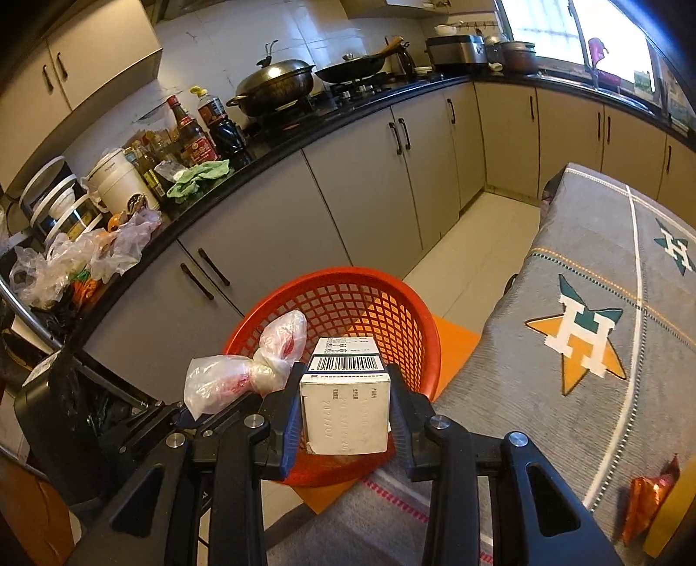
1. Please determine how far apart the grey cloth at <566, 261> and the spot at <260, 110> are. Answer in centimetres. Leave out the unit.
97.8
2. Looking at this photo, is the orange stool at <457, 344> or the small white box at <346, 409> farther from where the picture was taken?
orange stool
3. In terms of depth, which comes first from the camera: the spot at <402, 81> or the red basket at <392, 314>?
red basket at <392, 314>
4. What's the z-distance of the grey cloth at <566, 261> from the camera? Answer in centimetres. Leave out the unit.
18.8
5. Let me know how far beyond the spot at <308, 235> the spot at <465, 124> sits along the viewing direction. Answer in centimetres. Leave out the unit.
26.6
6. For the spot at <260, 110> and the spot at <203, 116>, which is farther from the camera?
spot at <260, 110>
